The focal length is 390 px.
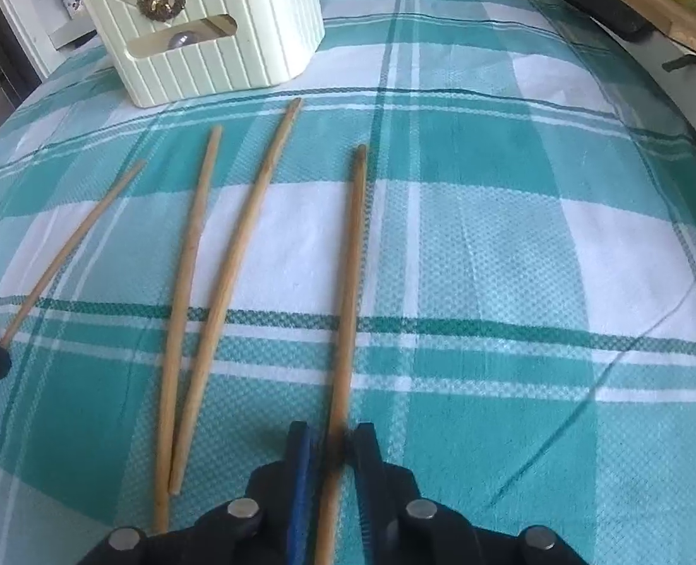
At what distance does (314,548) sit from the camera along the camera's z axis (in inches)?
4.05

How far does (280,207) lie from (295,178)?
2.1cm

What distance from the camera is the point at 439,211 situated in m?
0.174

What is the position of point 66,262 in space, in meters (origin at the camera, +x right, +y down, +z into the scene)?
(-0.167, -0.018, 0.188)

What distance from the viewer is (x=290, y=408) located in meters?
0.131

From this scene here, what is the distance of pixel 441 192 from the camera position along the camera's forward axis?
181 mm

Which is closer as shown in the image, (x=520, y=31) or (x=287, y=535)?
(x=287, y=535)

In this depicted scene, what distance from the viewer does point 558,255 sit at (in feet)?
0.509

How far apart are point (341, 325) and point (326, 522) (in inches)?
2.83

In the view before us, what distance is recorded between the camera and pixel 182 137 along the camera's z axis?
0.778ft

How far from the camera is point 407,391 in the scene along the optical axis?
130 millimetres

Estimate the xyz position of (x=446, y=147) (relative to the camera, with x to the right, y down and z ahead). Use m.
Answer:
(0.054, -0.075, 0.200)

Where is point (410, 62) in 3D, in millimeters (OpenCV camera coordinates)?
(48, -168, 259)

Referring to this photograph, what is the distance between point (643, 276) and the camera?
145 millimetres

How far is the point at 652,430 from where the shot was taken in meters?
0.108

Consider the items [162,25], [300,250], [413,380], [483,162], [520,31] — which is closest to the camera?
[413,380]

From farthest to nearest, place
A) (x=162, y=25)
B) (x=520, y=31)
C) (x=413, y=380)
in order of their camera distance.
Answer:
(x=520, y=31), (x=162, y=25), (x=413, y=380)

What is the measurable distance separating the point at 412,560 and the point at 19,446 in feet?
0.616

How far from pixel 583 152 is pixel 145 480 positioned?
277mm

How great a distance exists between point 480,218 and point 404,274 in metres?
0.048

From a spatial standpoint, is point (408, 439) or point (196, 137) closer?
point (408, 439)

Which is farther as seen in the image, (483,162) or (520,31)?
(520,31)

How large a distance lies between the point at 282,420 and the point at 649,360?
0.151 m
